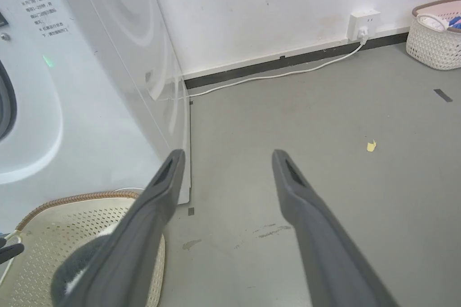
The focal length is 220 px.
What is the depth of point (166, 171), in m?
0.097
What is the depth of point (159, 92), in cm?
48.5
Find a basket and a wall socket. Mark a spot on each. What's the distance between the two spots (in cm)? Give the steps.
Basket: pixel (449, 48), depth ≈ 66.6 cm
Wall socket: pixel (364, 19), depth ≈ 75.8 cm
Gap across the image ≈ 26.6 cm
Depth gap = 75.8 − 66.6 = 9.2 cm
Straight-line distance = √(gap across the image² + depth gap²) = √(26.6² + 9.2²) = 28.1 cm
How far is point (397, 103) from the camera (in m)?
0.672
